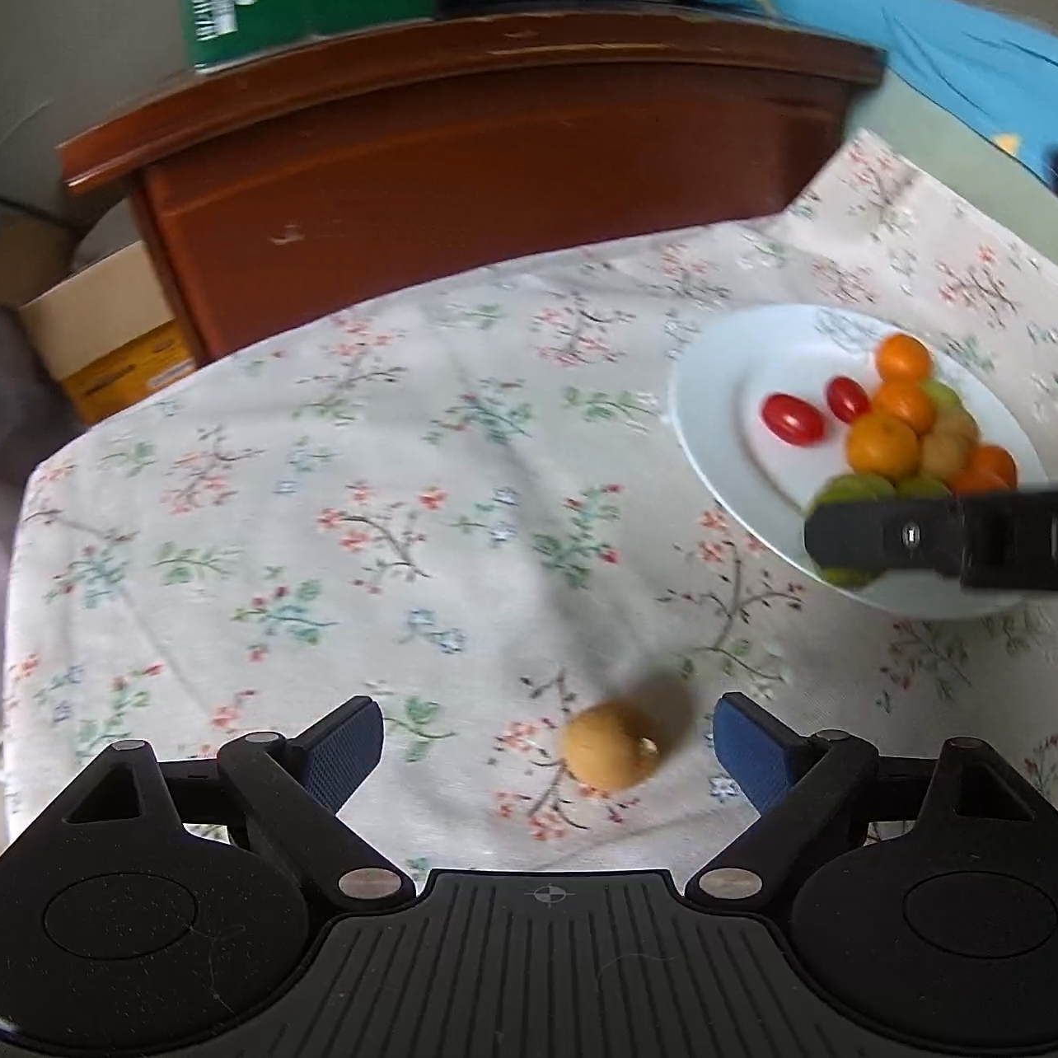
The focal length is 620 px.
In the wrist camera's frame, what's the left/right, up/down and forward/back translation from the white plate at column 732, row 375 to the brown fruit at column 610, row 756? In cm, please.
7.2 centimeters to the left; 14.5 centimeters down; 11.5 centimeters back

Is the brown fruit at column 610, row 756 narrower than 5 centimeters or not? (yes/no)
yes

